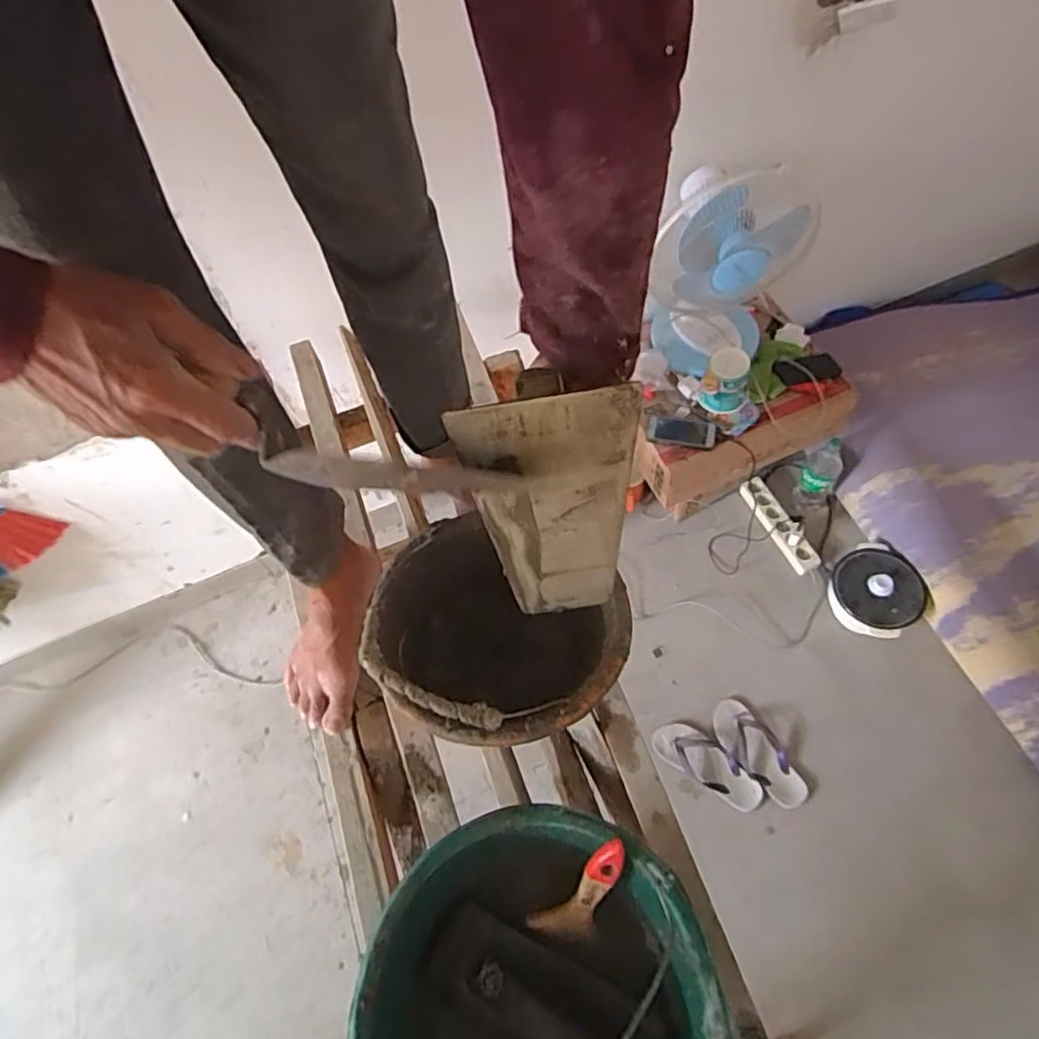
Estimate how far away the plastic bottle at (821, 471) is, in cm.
170.1
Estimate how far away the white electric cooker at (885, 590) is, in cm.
159.8
